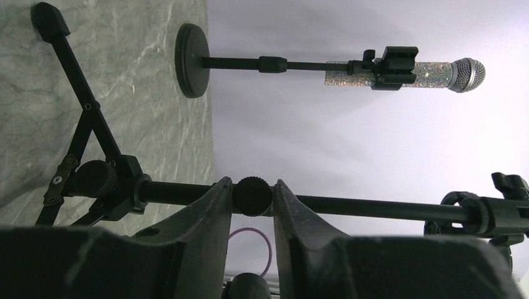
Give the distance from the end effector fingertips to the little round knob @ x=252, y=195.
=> About 1 centimetre.
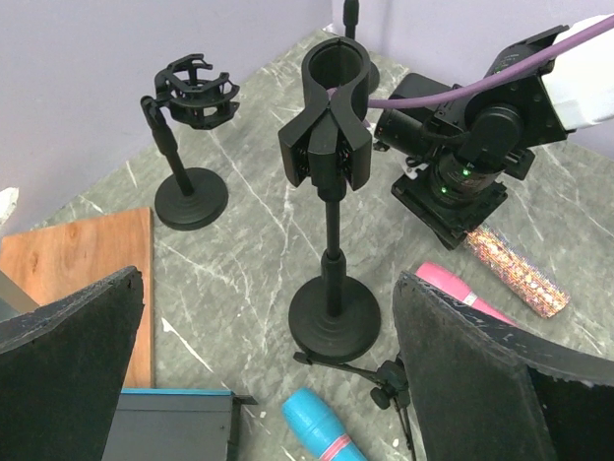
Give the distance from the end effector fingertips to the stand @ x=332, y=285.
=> About 29 centimetres.
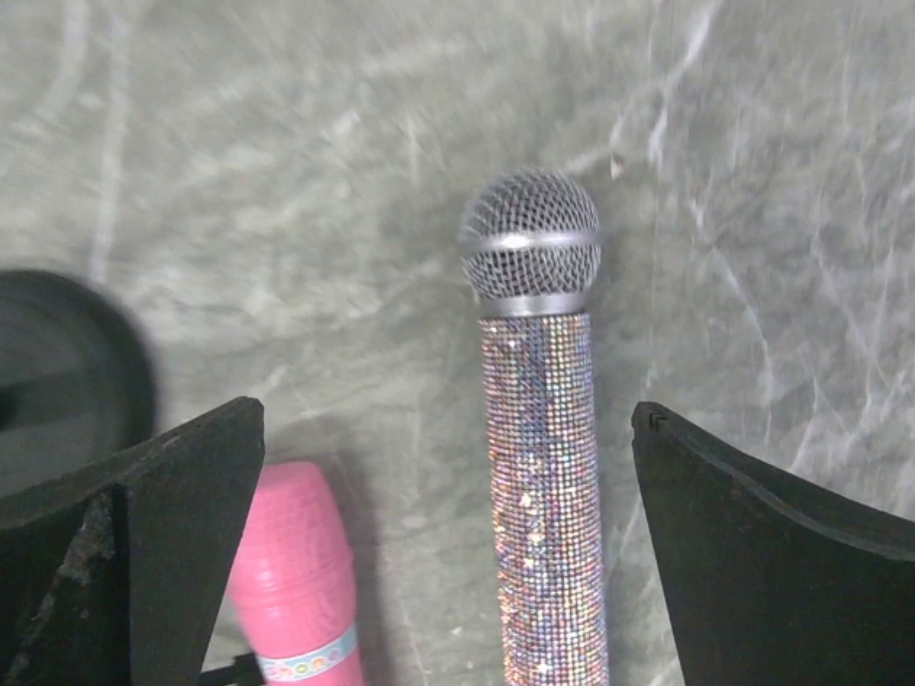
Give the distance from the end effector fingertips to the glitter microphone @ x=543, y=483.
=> About 8 centimetres.
